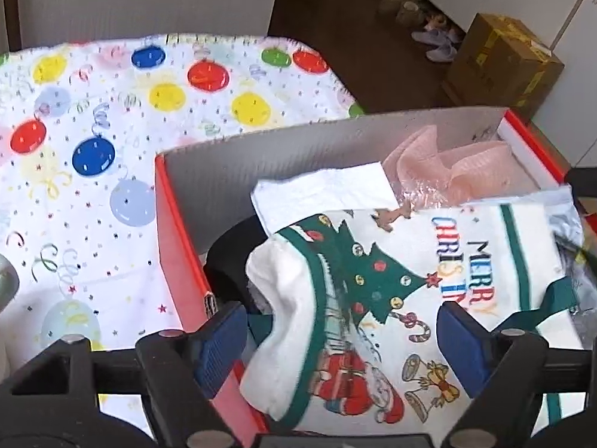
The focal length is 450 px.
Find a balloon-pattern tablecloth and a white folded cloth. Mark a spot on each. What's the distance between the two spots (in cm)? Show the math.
Balloon-pattern tablecloth: at (46, 140), depth ≈ 32.8 cm
White folded cloth: at (324, 191), depth ≈ 27.2 cm
Difference across the image ≈ 25.3 cm
Depth difference = 32.8 - 27.2 = 5.6 cm
Distance = √(difference across the image² + depth difference²) = √(25.3² + 5.6²) = 25.9 cm
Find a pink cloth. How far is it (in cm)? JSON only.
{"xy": [456, 162], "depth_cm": 30.9}
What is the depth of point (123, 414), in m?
0.224
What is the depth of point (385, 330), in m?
0.201
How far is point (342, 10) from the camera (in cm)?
228.1
